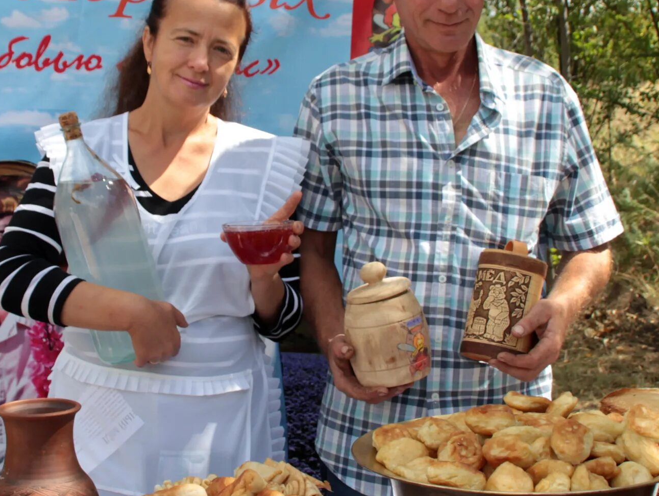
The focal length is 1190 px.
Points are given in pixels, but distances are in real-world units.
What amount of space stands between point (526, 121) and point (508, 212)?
0.22 meters

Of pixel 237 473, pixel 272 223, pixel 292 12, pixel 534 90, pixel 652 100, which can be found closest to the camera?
pixel 237 473

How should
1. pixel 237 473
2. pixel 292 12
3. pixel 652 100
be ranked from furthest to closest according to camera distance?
pixel 652 100 > pixel 292 12 > pixel 237 473

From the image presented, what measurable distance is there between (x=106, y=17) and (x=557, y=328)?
1.61m

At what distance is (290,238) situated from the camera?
234 cm

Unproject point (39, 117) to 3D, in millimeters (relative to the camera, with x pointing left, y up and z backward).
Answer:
(801, 361, -3251)

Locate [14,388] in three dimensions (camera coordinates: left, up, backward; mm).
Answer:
(875, -390, -3311)

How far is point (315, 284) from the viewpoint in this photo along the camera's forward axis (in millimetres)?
2749

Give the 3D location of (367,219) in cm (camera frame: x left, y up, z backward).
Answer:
(-9, 7, -269)

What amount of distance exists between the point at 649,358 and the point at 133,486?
5.45 meters

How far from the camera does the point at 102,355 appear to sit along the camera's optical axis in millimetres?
2657

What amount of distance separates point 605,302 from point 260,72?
5446 millimetres

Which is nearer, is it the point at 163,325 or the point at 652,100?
the point at 163,325

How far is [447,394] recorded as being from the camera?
270 centimetres

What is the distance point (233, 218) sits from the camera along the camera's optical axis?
2608mm

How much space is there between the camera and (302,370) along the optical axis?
360cm

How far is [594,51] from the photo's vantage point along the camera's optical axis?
8294 mm

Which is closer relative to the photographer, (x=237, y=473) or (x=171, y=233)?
(x=237, y=473)

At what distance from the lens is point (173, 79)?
8.59 ft

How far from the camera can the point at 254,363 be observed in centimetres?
276

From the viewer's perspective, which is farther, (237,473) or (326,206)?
(326,206)

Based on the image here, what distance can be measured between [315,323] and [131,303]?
0.48 metres

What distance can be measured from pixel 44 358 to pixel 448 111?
4.50 feet
